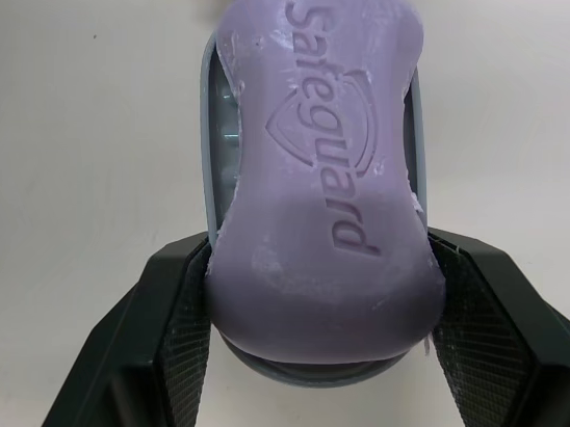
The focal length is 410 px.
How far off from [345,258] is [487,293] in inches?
0.94

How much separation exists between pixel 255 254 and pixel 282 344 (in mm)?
17

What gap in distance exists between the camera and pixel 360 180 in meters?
0.076

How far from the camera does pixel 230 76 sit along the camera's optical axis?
0.087 metres

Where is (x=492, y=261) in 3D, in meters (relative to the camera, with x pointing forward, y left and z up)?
(0.074, -0.037, -0.009)

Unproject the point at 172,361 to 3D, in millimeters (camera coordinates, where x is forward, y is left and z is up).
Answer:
(63, 18, -23)

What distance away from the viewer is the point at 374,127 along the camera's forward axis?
0.262 feet

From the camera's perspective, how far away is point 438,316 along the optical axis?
81mm

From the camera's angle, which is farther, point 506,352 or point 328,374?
point 328,374

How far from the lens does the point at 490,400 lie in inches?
2.65

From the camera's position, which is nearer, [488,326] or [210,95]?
[488,326]

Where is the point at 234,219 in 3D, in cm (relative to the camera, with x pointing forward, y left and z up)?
(7.9, 1.0, -0.1)

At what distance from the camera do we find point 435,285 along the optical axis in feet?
0.258

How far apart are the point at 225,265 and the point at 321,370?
0.032 metres

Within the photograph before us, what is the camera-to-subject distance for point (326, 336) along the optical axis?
0.244ft

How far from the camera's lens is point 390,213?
76 mm

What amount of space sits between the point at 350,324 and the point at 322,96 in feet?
0.142

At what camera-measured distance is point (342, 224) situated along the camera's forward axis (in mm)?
74

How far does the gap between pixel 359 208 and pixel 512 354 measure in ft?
0.109
